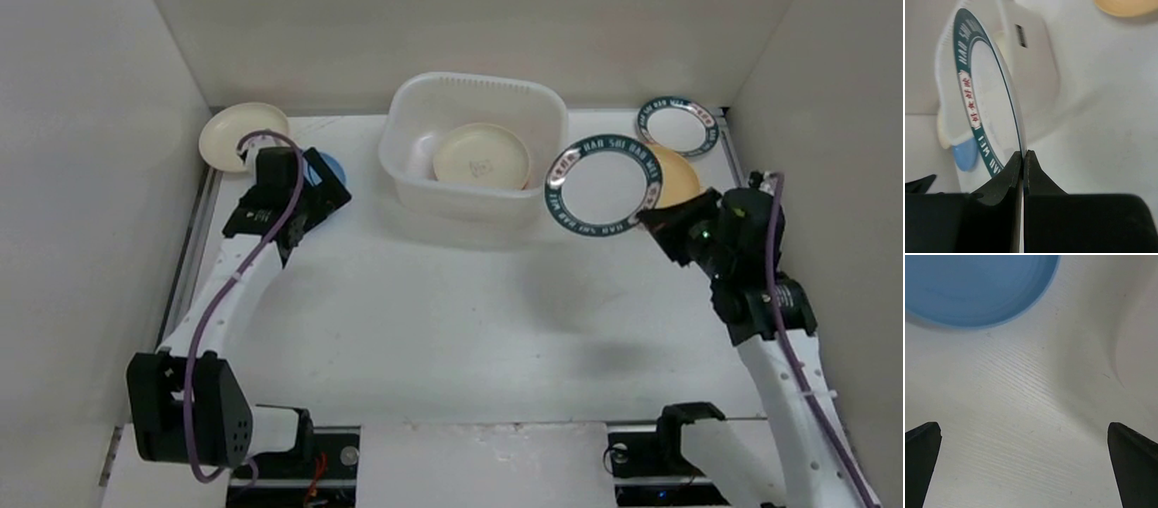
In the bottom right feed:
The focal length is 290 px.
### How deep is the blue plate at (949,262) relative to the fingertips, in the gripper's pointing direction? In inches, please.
7.5

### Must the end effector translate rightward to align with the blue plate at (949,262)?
nope

